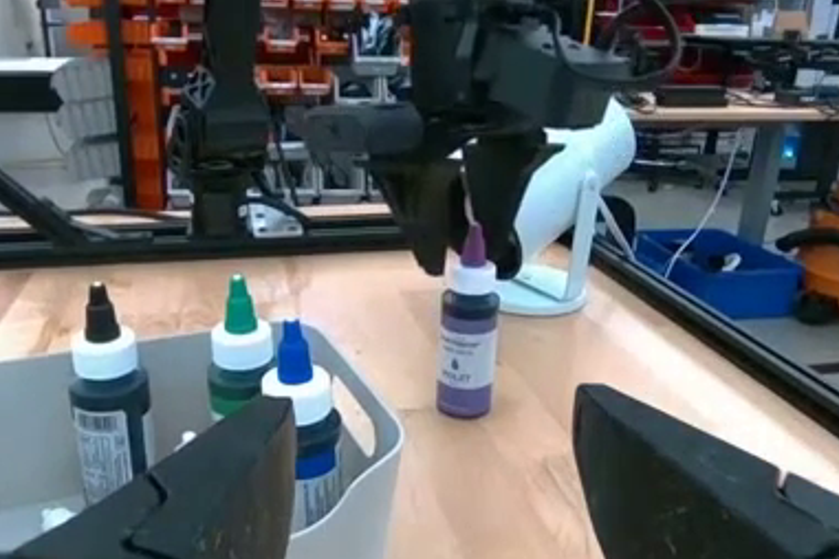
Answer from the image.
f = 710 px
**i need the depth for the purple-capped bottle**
415 mm

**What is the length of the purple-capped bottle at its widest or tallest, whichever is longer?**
118 mm

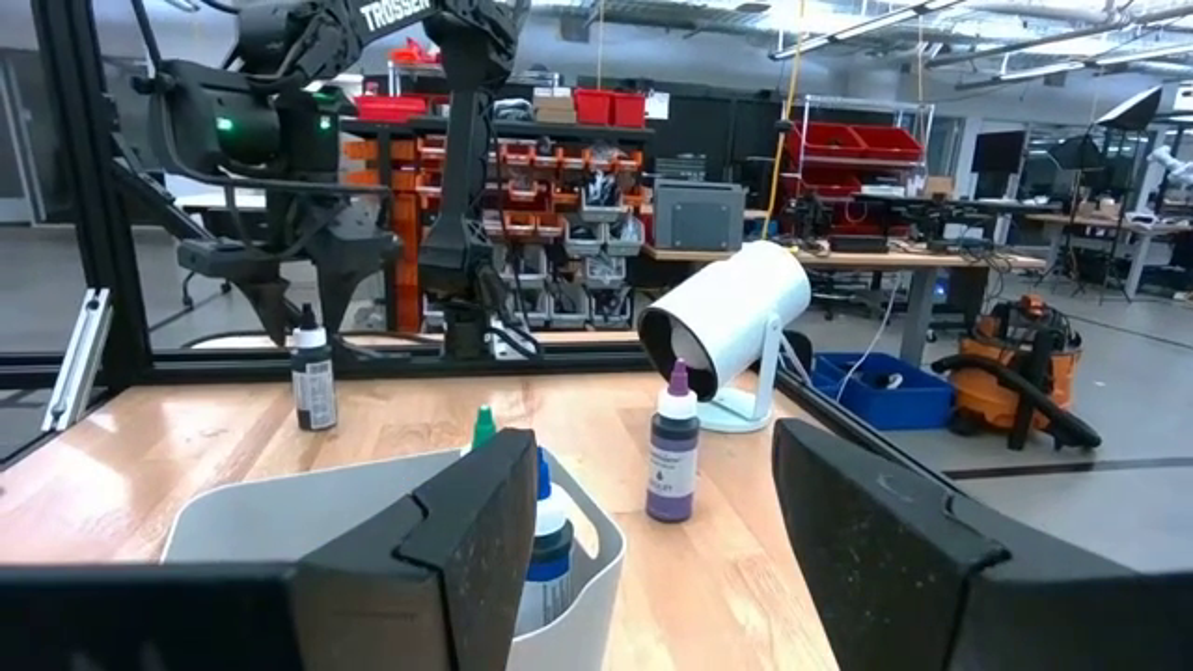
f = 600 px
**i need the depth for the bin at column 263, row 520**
324 mm

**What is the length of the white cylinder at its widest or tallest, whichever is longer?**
176 mm

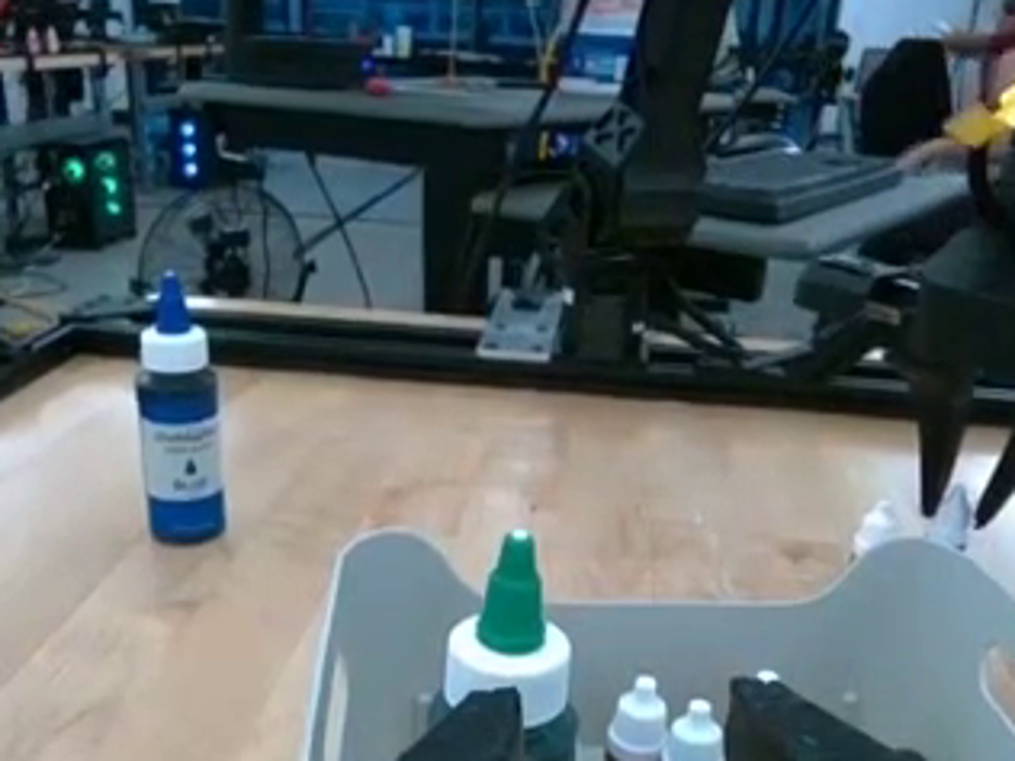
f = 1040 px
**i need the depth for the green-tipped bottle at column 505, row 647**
243 mm

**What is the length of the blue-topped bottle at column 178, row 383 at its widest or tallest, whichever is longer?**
114 mm

